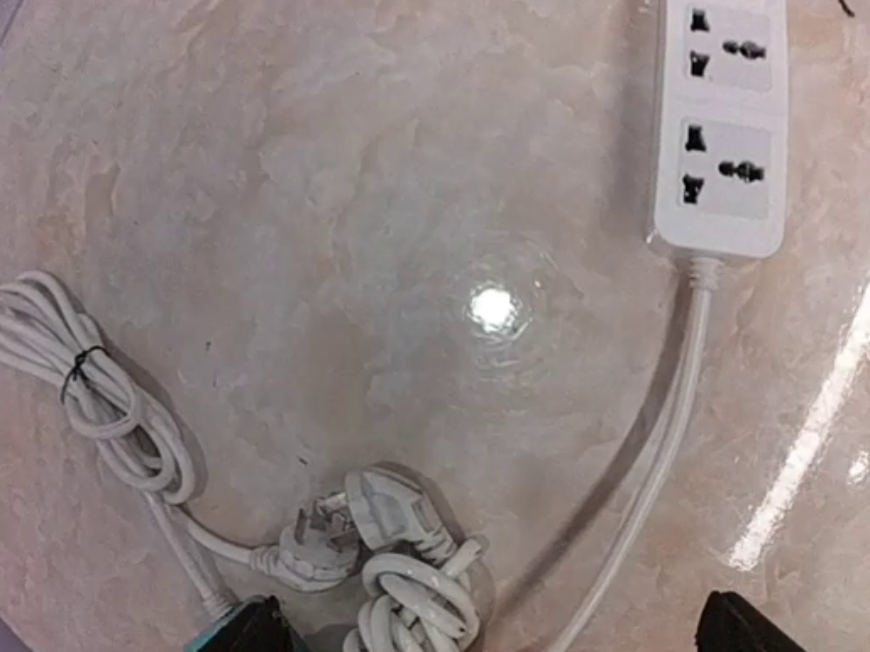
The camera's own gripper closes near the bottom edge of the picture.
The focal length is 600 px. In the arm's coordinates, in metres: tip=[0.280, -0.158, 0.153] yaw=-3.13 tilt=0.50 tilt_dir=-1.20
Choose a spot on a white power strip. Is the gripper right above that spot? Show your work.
White power strip: at (721, 175)
Spot straight below the gripper: (558, 461)
Offset right in the picture ≈ 0.064 m
Offset up in the picture ≈ 0.106 m
Picture right, in the arm's axes = (cos(yaw), sin(yaw)) = (cos(-3.13), sin(-3.13)) = (-1.000, -0.012)
Picture up, in the arm's axes = (-sin(yaw), cos(yaw)) = (0.012, -1.000)
Move = offset right × picture right + offset up × picture up = 0.064 × (-1.000, -0.012) + 0.106 × (0.012, -1.000) = (-0.063, -0.107) m
Goal = tip + move = (0.280, -0.158) + (-0.063, -0.107) = (0.217, -0.265) m
Distance to move = √((-0.063)² + (-0.107)²) = 0.124 m
Lined up (within 0.02 m)? 0.124 ≥ 0.02, so no
